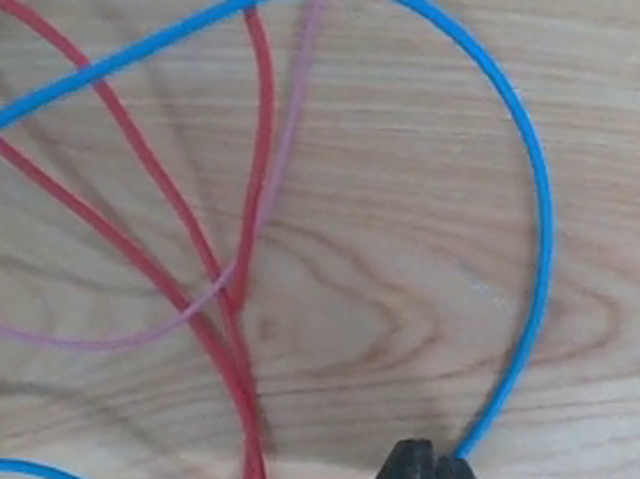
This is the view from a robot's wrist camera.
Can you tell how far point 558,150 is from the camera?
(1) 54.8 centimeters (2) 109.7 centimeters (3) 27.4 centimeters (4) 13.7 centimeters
4
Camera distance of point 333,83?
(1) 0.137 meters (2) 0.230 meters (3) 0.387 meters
1
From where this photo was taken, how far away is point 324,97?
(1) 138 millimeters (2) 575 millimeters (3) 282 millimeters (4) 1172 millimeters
1
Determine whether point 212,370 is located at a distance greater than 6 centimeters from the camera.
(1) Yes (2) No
1
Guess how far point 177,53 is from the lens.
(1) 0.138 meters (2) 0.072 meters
1
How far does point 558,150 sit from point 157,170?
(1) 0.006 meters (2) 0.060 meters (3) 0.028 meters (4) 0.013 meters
2
